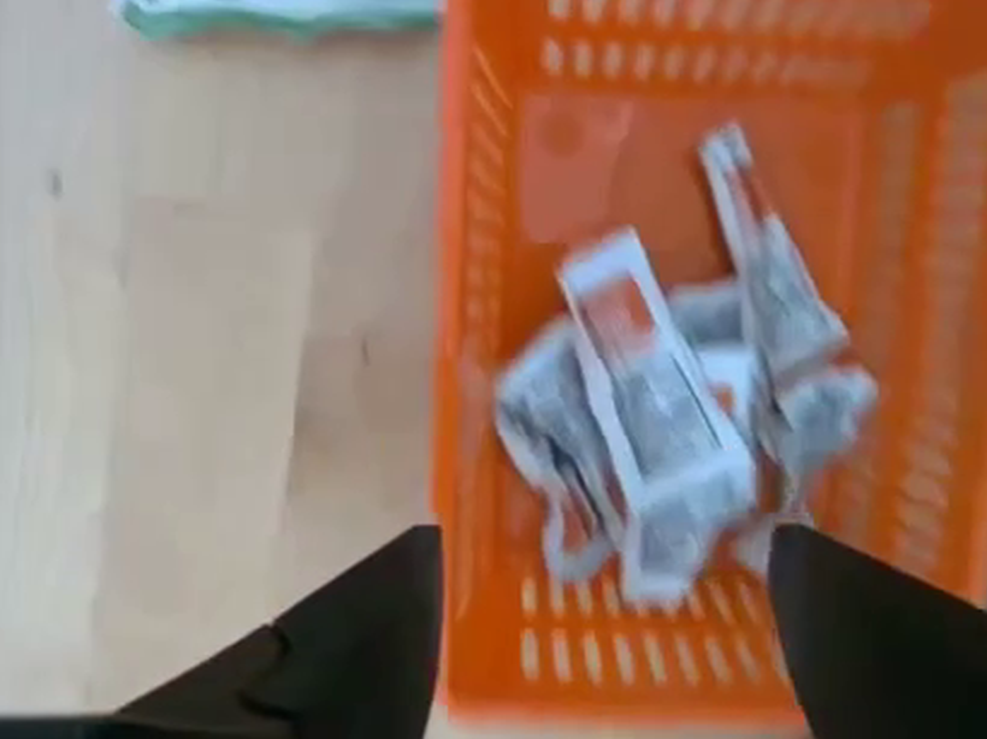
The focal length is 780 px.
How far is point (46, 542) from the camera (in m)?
0.207
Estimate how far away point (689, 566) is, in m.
0.191
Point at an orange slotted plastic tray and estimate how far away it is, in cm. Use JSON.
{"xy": [879, 73], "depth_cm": 18.2}
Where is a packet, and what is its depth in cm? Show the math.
Location: (682, 465)
Endpoints: (627, 229), (698, 571)
Size in pixels = sqrt((698 - 627)^2 + (571 - 229)^2) = 349 px
Physical size: about 8.4 cm
Depth = focal length * physical size / size in pixels = 780 * 8.4 / 349 = 18.8 cm
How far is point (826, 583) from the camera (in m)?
0.089
